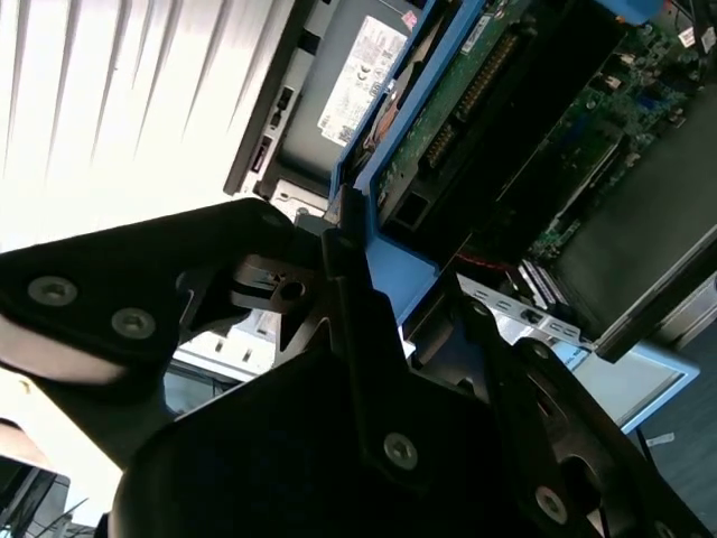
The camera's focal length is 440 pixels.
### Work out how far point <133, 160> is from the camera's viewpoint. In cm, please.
46 cm.

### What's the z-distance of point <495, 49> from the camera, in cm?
11 cm.

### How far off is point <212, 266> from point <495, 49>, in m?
0.09 m.

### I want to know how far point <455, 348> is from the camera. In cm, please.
11 cm.

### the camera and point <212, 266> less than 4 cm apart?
No.

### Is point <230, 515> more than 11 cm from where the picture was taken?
No.

